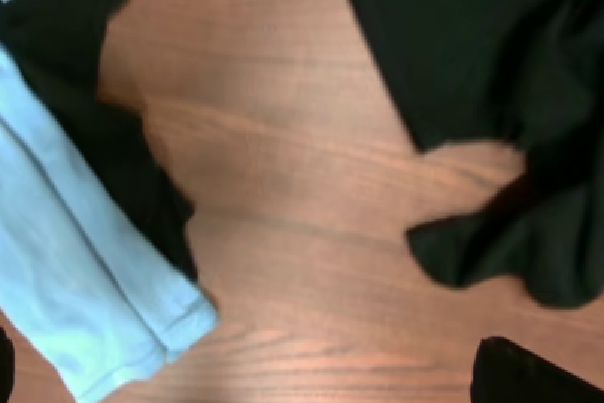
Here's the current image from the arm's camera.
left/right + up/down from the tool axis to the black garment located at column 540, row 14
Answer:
right 202 mm and up 30 mm
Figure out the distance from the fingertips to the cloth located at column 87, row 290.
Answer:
280 mm
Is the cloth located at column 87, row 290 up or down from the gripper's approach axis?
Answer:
down
